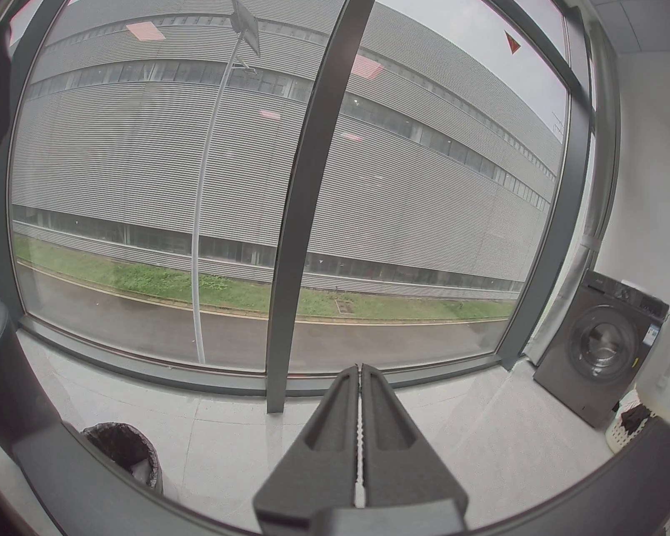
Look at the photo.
**Pixel (453, 290) — depth? No need to be exact.**
94 cm

**What depth does the camera see pixel (277, 129) at? No need to be exact.**
56 cm

**Give the depth of pixel (345, 182) relative to the camera. No need to be exact.**
65 cm

**Determine whether pixel (207, 295) is located at a distance greater than 60 cm from the camera. (Y/N)**
Y

**Pixel (432, 373) nearer to the lens than pixel (452, 417)? (Y/N)**
N

